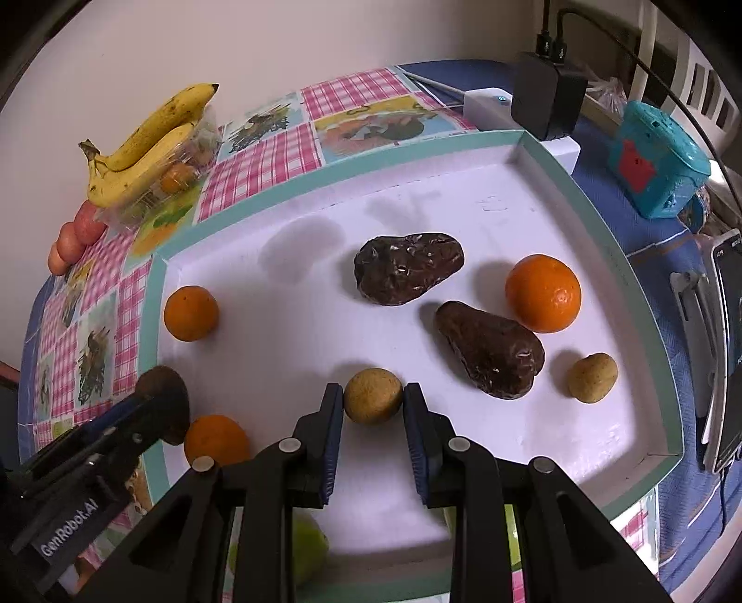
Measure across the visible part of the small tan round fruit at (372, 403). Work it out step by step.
Real size ≈ 2.4 cm
Opposite edges: (371, 424), (374, 367)
Size in the image = √((374 - 371)² + (424 - 367)²) = 57 px
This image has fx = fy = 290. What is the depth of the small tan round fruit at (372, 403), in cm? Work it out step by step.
Depth = focal length × real size / size in the image = 290 × 2.4 / 57 = 12.2 cm
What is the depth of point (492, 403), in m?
0.122
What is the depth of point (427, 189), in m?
0.173
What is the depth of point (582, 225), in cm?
13.1
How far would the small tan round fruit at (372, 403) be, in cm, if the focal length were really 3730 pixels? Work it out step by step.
Depth = focal length × real size / size in the image = 3730 × 2.4 / 57 = 157.1 cm
